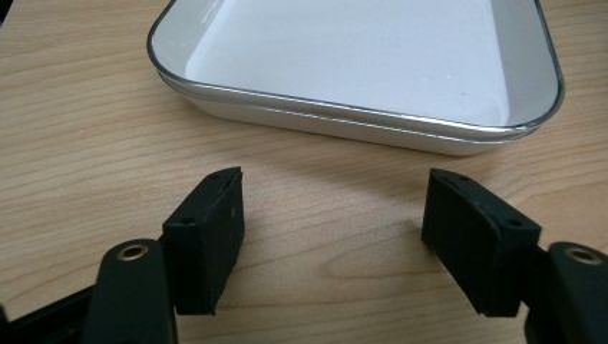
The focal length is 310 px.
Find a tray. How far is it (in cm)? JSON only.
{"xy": [359, 122], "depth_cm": 10.8}
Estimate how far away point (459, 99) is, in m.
0.138
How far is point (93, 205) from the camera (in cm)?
11.8
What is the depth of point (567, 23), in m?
0.177
